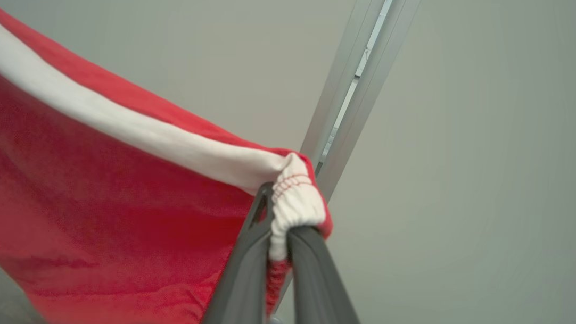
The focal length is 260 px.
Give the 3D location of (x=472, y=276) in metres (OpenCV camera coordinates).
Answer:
(0.272, 0.169, 0.393)

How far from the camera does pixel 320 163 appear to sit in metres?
0.41

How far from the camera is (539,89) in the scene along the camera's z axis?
33.4 cm

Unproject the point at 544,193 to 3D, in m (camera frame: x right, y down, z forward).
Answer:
(0.340, 0.042, 0.356)

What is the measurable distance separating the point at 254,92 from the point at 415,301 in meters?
0.41

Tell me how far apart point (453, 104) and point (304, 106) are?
19.6cm

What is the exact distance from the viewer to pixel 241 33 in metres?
0.38

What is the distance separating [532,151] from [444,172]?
0.11 m

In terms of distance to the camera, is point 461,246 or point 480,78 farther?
point 461,246

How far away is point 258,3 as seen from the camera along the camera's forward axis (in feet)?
1.21

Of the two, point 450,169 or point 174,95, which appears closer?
point 450,169

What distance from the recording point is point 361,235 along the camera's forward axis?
16.39 inches

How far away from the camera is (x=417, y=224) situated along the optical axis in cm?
39.6

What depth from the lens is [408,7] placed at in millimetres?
339

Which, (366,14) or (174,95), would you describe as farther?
(174,95)

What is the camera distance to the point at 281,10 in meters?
0.37

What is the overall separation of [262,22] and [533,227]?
47.2cm

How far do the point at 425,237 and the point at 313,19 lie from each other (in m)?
0.35

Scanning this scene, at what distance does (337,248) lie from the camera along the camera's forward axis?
428 mm

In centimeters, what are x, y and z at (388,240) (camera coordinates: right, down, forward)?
(15.3, 12.1, 40.9)

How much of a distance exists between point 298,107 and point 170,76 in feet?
0.72
